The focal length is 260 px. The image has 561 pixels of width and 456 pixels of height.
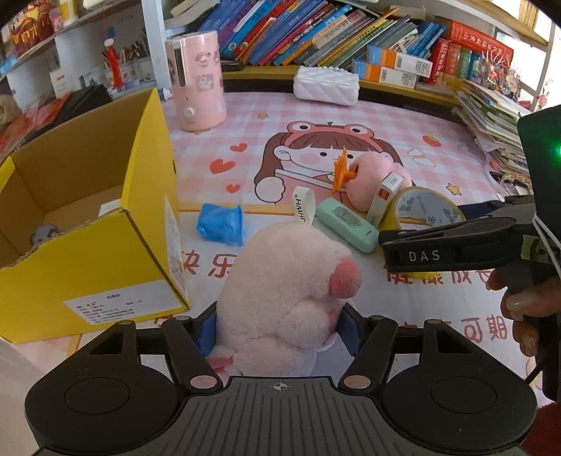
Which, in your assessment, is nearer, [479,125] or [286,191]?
[286,191]

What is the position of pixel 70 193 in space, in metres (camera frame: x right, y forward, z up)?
(-0.294, 0.271, 0.068)

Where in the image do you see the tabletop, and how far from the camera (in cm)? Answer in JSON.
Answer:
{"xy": [403, 116], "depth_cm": 43.9}

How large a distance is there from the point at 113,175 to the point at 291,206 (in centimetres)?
23.9

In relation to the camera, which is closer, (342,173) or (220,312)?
(220,312)

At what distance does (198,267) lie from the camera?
8.83 inches

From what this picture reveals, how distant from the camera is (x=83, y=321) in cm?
16.1

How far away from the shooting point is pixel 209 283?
0.704 ft

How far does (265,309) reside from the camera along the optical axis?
0.111 m

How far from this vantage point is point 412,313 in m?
0.196

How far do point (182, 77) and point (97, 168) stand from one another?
0.571 ft

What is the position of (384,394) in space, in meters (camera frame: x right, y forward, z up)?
(0.025, 0.053, -0.037)

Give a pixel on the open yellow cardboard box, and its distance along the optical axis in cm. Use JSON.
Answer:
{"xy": [105, 260], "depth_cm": 12.5}

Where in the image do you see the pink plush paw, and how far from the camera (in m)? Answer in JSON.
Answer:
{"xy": [305, 325], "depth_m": 0.107}

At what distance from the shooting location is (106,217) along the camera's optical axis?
0.106 m

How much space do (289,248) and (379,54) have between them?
20.95 inches

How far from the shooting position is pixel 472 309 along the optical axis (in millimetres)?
194

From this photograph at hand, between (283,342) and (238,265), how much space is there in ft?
0.139

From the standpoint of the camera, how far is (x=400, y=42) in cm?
41.7

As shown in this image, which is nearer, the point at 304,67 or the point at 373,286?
the point at 373,286
